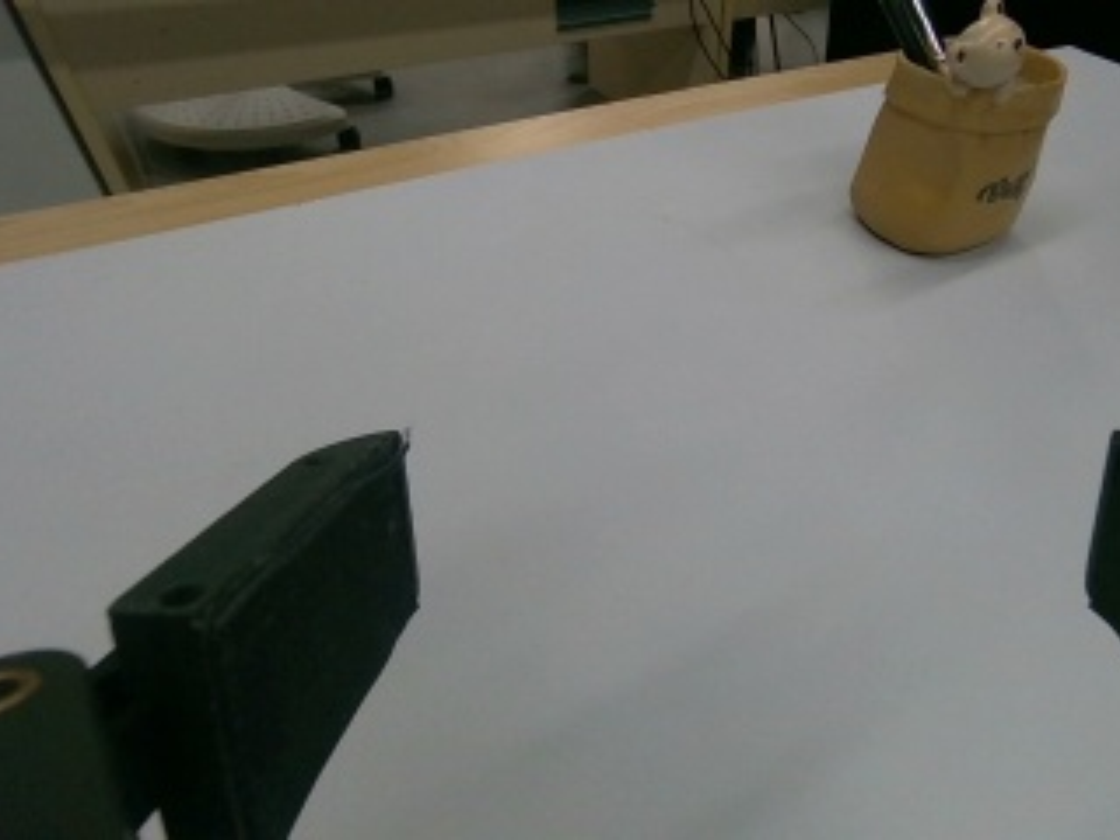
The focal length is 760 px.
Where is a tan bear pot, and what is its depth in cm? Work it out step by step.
Pixel: (946, 166)
Edges: (876, 115), (1034, 172)
Size in the image = sqrt((1034 - 876)**2 + (172 - 115)**2) = 168 px
Actual size ~ 7.6 cm
Depth = focal length * actual size / size in the image = 760 * 7.6 / 168 = 34.4 cm
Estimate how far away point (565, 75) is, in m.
2.182
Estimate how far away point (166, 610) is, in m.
0.056
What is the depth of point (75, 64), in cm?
109.7
